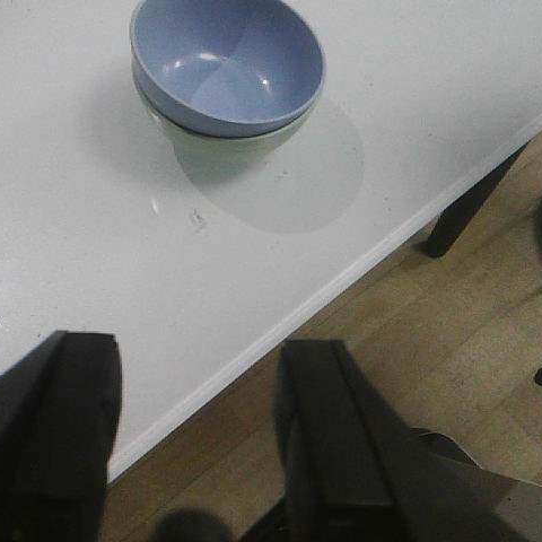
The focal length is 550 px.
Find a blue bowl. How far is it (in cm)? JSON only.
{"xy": [230, 68], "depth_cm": 43.2}
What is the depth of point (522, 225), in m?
1.31
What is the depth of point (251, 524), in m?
1.00
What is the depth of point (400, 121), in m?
0.44
